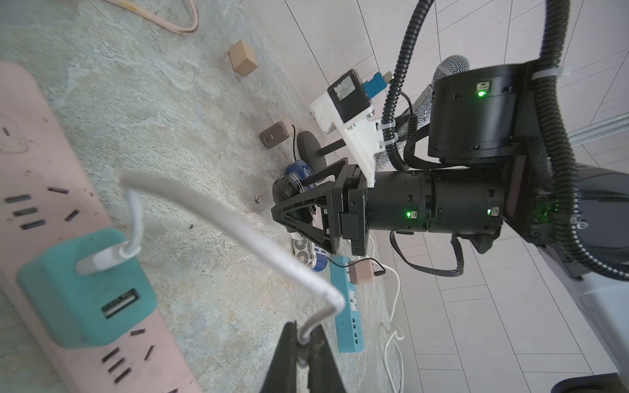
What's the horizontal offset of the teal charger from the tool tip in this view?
Left 0.087 m

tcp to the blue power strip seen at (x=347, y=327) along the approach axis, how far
0.185 m

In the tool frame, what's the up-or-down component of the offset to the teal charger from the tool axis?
Up 0.020 m

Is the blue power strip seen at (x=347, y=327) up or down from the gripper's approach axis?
Down

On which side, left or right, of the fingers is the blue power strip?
Right

